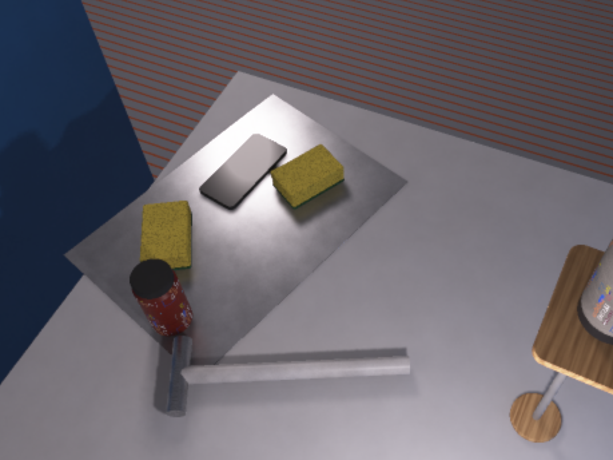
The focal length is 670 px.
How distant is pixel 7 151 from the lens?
1.33 meters

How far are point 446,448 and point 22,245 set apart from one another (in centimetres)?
100.9

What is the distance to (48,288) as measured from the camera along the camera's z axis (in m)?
1.57

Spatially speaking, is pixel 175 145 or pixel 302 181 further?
pixel 175 145

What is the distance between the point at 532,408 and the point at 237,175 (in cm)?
59.7

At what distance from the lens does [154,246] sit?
3.408 feet

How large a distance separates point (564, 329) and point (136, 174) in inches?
52.51

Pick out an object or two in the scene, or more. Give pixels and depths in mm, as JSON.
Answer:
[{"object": "sponge", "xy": [307, 175], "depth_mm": 1098}, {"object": "jar", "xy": [160, 297], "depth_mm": 901}, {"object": "hammer", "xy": [266, 372], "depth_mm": 917}]

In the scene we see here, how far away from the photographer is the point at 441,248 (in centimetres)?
104.4

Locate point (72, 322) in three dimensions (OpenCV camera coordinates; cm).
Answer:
(-34.8, 13.9, 101.3)

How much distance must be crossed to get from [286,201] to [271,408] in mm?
355

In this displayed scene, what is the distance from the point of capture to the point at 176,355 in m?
0.94

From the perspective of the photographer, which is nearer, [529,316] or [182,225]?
[529,316]

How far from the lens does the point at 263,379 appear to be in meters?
0.92

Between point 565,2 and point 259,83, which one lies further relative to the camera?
point 565,2

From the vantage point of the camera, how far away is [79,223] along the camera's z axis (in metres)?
1.60

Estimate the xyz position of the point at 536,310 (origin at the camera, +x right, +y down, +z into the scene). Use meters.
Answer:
(0.338, 0.119, 0.969)

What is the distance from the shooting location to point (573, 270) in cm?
66.5
